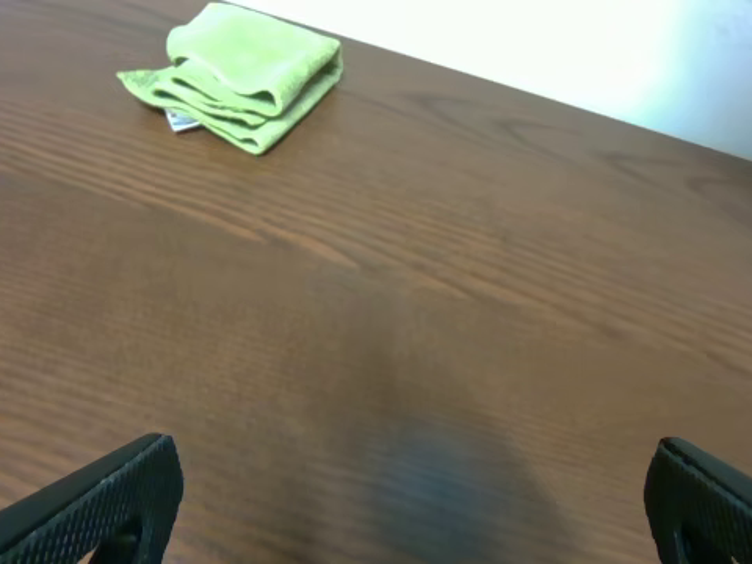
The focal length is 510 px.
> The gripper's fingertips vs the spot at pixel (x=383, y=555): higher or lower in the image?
Higher.
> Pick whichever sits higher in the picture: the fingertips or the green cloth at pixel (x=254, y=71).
The green cloth at pixel (x=254, y=71).
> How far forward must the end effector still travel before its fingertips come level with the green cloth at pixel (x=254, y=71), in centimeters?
35 cm.
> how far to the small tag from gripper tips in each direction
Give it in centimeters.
Left 17 cm; up 2 cm; forward 31 cm.
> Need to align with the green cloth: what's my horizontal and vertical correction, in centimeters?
Left 12 cm; up 5 cm.
